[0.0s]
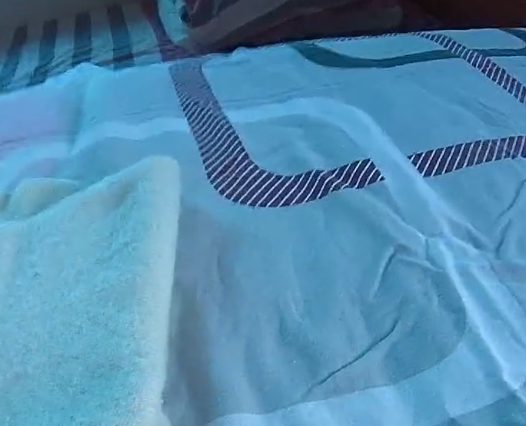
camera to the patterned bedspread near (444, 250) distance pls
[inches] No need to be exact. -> 10 inches
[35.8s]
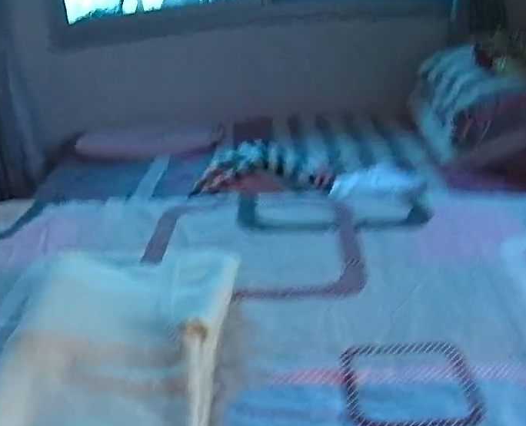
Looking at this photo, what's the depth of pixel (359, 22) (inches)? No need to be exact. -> 86 inches
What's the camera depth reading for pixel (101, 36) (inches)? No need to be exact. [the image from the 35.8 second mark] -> 87 inches
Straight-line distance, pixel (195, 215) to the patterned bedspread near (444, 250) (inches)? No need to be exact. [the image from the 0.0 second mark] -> 5 inches
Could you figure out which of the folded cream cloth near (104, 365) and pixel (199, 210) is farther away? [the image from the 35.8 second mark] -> pixel (199, 210)
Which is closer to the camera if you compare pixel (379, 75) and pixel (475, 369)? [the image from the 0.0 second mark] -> pixel (475, 369)
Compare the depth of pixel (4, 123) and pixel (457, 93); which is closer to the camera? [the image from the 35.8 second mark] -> pixel (457, 93)
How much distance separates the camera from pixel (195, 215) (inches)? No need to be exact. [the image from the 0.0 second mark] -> 11 inches
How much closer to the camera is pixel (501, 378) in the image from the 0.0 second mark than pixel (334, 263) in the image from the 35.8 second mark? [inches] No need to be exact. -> 18 inches
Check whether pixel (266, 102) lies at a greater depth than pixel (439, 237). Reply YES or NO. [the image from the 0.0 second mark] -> YES
